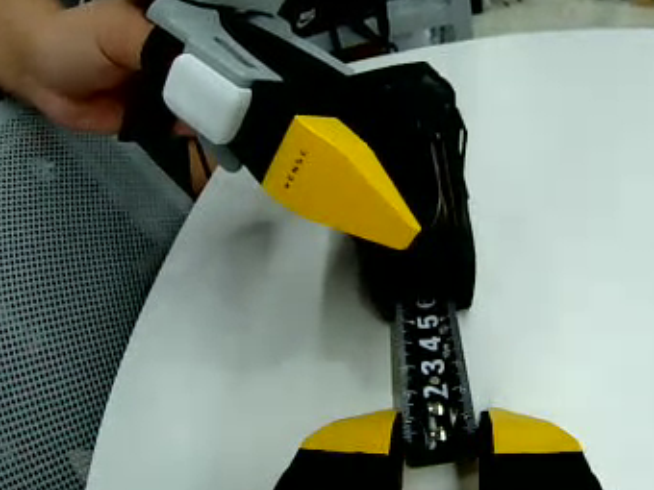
point (647, 442) observed depth (mm):
90
distance camera to the blade located at (433, 364) (mm):
138
point (545, 264) camera depth (mm):
166
